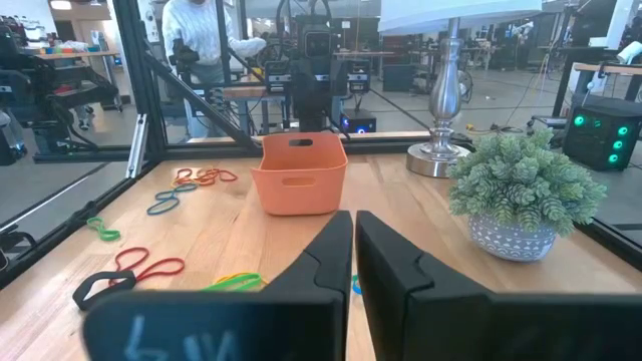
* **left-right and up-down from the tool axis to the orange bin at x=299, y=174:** 41 millimeters to the left, 96 millimeters down
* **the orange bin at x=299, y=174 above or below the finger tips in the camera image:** above
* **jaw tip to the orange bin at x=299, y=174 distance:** 346 millimeters
